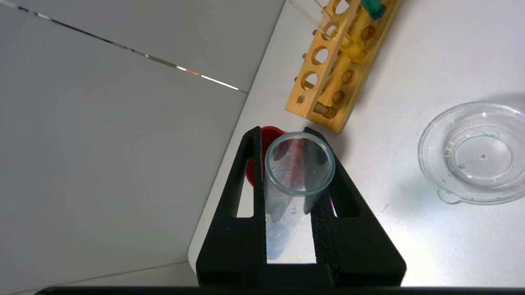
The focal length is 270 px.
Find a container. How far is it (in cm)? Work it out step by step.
Position in the image: (422, 163)
Edge pixels: (471, 102), (471, 203)
Apparent span = 203 − 102 = 101 px
Actual span ≈ 9.8 cm
Depth = focal length × actual span ÷ apparent span = 270 × 9.8 ÷ 101 = 26.2 cm
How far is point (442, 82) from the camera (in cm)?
28.1
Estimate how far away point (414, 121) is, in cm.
29.5
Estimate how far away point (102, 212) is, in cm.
43.6
